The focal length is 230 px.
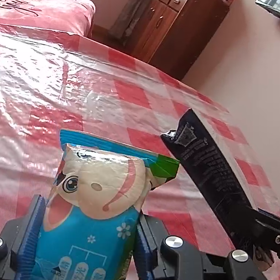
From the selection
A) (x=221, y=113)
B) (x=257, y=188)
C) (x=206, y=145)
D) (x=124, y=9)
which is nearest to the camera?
(x=206, y=145)

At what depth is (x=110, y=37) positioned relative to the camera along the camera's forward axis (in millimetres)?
2364

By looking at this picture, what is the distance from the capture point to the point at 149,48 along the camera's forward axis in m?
1.650

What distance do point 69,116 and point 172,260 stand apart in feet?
0.630

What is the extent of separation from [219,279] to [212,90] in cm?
140.1

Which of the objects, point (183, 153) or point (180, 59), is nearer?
point (183, 153)

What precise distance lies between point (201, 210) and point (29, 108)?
0.709 feet

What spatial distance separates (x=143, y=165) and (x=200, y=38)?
1.620 m

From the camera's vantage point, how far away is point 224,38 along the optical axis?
1.351 metres

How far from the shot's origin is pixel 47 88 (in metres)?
0.244

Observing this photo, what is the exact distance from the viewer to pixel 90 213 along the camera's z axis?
94mm

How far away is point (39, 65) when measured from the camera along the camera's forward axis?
270 mm

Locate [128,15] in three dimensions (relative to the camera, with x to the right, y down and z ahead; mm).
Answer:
(-64, -1355, 2229)

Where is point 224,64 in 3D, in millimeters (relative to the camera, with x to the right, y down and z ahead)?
(551, -457, 1304)

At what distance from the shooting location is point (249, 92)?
1.083m

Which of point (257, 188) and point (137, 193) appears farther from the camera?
point (257, 188)

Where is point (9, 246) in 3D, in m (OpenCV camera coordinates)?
(-0.047, 0.041, 0.068)

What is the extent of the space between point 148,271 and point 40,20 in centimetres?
73.8

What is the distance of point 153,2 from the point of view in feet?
6.176

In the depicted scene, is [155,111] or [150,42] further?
[150,42]

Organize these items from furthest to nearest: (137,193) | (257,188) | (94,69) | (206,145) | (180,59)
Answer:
1. (180,59)
2. (257,188)
3. (94,69)
4. (206,145)
5. (137,193)

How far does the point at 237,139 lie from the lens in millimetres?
470
